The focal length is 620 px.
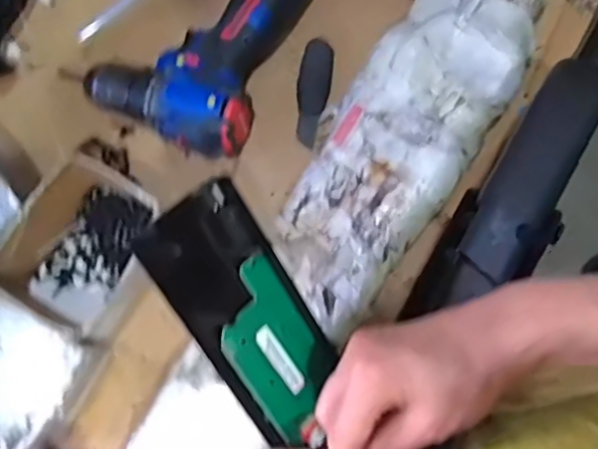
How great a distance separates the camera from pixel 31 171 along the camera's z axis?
559mm

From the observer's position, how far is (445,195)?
50.1cm

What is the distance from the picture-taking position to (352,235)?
0.498 meters

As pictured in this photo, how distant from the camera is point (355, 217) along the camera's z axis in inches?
19.78

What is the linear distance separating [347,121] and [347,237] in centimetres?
10.7

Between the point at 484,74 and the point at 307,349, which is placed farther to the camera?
the point at 484,74

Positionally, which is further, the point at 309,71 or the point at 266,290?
the point at 309,71

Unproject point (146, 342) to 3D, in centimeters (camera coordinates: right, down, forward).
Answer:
(-12.9, 10.0, 53.0)

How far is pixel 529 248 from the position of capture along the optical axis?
404 millimetres

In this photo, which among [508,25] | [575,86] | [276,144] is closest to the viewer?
[575,86]

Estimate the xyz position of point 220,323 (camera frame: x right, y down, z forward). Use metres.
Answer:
(-0.046, 0.058, 0.368)

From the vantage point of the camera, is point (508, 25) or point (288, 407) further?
point (508, 25)

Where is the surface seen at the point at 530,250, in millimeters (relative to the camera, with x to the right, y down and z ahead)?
(152, 17, 404)

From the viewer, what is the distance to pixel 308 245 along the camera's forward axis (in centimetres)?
50.3

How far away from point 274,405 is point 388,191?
0.204m

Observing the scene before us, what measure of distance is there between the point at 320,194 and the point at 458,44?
17.8 cm

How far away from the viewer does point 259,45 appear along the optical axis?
1.812 ft

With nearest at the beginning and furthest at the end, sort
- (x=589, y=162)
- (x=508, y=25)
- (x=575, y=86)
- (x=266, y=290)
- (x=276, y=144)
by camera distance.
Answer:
(x=266, y=290), (x=575, y=86), (x=508, y=25), (x=276, y=144), (x=589, y=162)

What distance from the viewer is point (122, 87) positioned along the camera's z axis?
536mm

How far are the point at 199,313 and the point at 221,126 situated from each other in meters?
0.199

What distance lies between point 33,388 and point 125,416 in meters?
0.087

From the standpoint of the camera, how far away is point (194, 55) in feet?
1.769

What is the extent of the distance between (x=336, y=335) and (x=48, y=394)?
22.3cm
